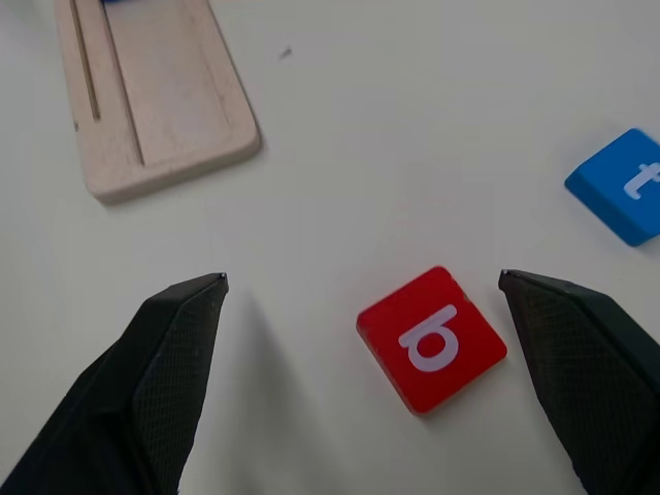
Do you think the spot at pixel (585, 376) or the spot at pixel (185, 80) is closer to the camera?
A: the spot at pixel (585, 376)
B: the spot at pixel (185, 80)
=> A
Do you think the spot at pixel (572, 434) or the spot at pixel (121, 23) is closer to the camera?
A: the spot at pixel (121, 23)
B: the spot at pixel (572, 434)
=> B
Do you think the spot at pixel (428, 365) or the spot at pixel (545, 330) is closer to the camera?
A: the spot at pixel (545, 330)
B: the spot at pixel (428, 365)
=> A
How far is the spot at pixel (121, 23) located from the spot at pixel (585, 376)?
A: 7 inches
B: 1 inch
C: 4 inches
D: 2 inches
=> A
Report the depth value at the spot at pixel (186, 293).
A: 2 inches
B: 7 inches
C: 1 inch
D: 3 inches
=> D
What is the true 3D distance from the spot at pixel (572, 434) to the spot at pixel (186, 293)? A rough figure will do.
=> 3 inches
